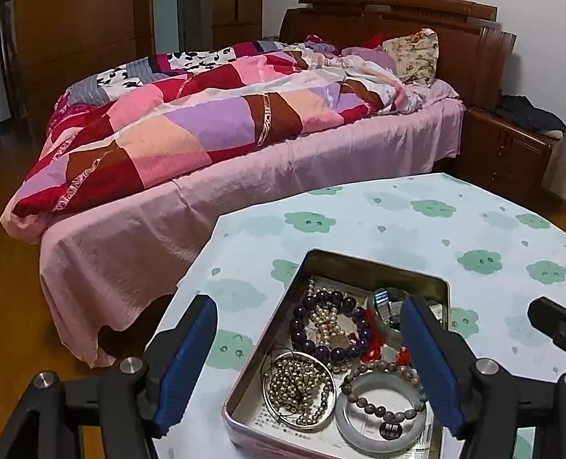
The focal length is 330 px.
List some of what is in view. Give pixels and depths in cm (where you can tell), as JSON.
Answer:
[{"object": "pale jade bangle", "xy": [378, 430]}, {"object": "pink metal tin", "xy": [304, 446]}, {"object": "purple bead bracelet", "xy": [304, 321]}, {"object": "patchwork quilt", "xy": [225, 126], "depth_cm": 90.9}]

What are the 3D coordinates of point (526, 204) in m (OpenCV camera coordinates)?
(1.229, -0.114, 1.317)

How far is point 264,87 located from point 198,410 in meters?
1.143

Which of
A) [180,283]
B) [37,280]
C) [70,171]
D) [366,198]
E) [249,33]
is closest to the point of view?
[180,283]

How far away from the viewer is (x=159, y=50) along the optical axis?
323.6 centimetres

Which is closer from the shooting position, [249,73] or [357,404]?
[357,404]

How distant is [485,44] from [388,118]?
0.842 metres

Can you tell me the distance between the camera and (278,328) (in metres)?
0.297

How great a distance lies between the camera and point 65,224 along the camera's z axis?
2.248 ft

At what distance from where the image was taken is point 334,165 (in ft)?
3.523

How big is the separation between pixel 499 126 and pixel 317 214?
1.433 meters

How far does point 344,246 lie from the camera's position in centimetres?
39.5

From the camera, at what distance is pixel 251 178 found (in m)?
0.919

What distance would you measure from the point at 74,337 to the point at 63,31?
9.130 ft

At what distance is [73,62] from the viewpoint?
2.234 meters

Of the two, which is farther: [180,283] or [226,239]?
[226,239]

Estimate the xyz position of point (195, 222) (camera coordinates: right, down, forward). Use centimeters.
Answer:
(-23.6, -1.9, 85.6)

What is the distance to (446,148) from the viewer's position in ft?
4.829
